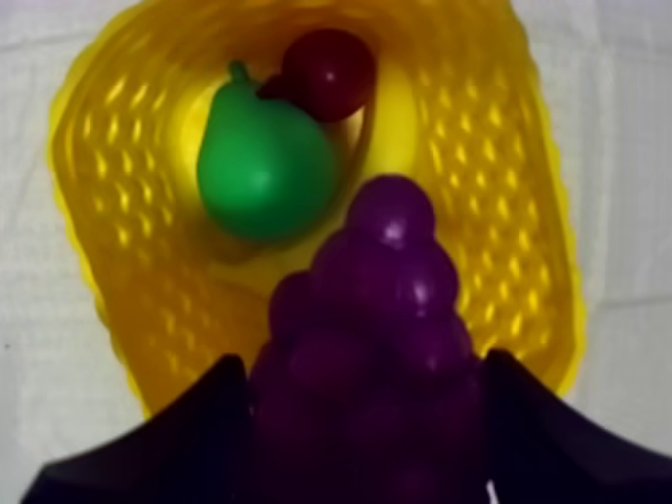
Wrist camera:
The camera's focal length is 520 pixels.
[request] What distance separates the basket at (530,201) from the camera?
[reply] 21.2 centimeters
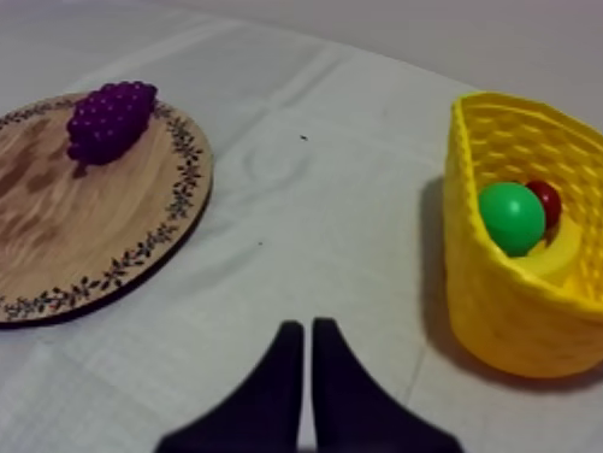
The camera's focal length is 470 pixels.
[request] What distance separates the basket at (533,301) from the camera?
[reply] 22.8 centimeters
